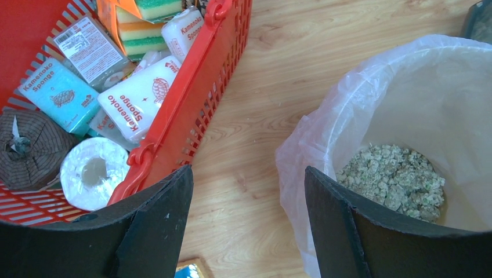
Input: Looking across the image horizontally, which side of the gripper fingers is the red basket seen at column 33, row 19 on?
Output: left
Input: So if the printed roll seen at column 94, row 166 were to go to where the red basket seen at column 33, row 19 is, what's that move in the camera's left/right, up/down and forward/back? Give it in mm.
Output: left by 100 mm, then up by 209 mm, then forward by 18 mm
